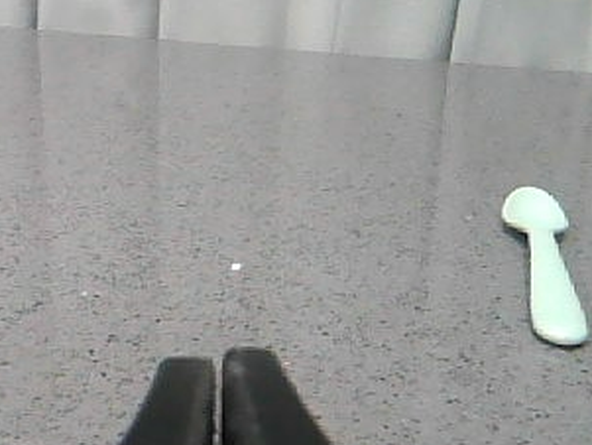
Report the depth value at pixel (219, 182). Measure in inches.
Around 22.3 inches.
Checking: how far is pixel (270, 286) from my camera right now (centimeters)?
Around 44.6 centimeters.
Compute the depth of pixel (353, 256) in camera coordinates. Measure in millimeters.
Around 484 millimeters.
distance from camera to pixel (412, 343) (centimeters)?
Around 40.9 centimeters.
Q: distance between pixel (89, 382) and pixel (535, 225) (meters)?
Around 0.256 meters.
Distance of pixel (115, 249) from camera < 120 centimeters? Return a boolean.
True
